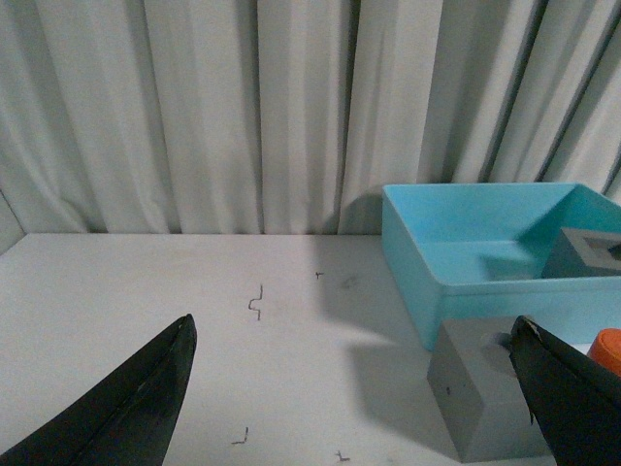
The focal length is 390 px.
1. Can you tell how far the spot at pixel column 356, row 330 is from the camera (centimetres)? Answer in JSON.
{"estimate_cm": 45.5}
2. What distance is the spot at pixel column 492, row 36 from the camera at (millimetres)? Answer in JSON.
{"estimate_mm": 477}
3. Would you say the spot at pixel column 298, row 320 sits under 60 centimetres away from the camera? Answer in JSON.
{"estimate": true}
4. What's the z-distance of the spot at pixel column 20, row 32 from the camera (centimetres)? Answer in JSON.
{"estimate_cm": 46.1}
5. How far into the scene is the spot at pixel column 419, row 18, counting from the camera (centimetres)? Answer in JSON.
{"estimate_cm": 45.0}
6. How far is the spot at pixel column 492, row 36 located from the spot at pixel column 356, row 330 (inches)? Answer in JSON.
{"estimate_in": 15.7}
